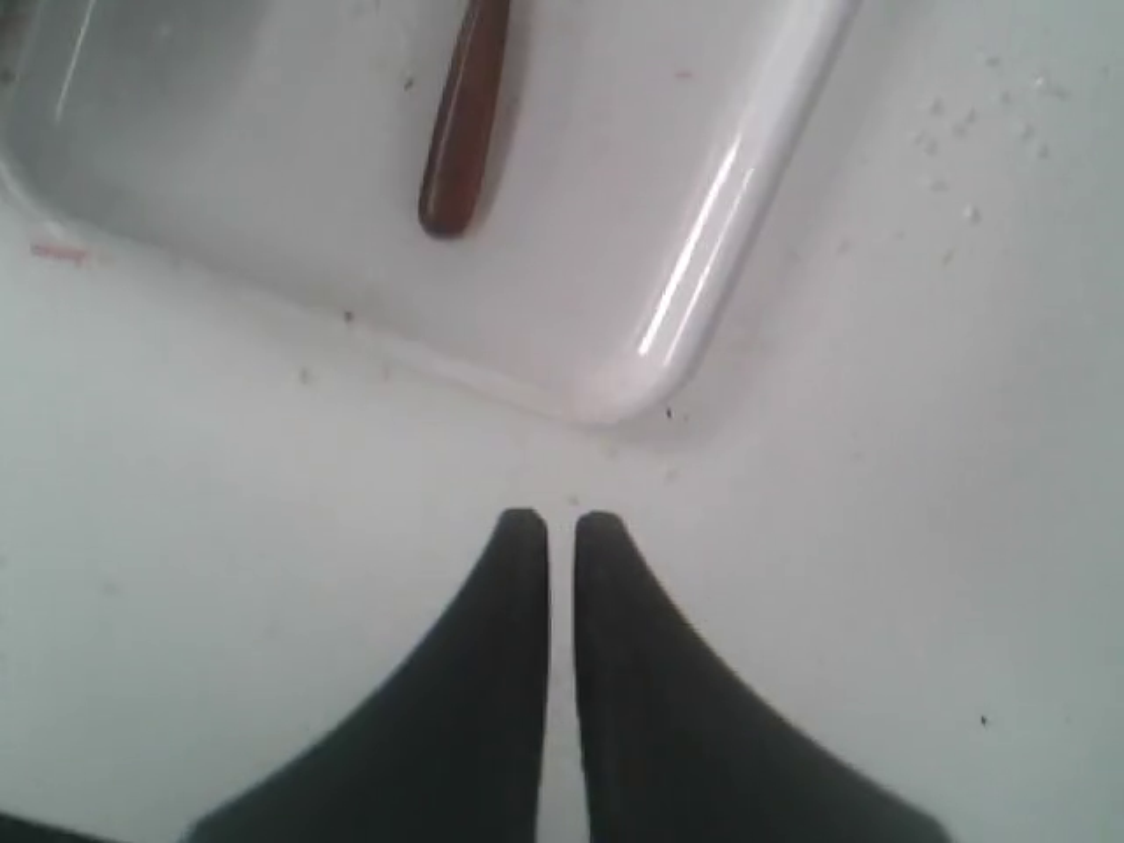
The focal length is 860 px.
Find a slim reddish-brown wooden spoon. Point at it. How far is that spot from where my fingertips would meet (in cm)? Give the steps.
Where the fingertips would meet: pixel (556, 611), depth ≈ 12.0 cm
Slim reddish-brown wooden spoon: pixel (462, 132), depth ≈ 25.2 cm
Ahead = object depth - fingertip depth = 25.2 - 12.0 = 13.2 cm
Right of the fingertips ≈ -2.8 cm
Down from the fingertips ≈ -10.4 cm
Straight-line distance = sqrt(ahead^2 + right^2 + down^2) = sqrt(13.2^2 + (-2.8)^2 + (-10.4)^2) = 17.0 cm
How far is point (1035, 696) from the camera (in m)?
0.307
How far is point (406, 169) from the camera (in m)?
0.256
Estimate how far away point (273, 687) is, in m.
0.267
